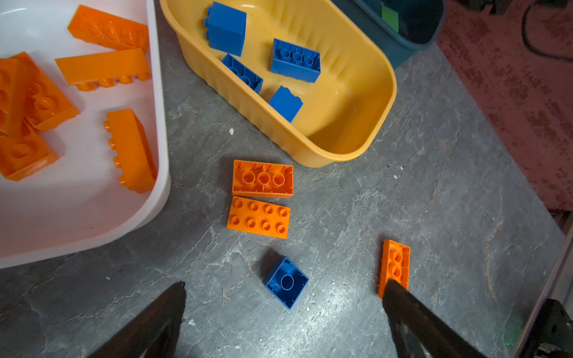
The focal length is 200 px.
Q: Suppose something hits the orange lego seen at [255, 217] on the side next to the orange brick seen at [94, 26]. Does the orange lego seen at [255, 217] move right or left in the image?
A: Right
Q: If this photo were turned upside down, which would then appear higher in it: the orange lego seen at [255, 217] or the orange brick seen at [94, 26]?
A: The orange lego
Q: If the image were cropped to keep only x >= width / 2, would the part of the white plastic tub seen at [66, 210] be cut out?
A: Yes
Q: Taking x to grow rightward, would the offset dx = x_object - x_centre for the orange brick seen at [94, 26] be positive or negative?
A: Negative
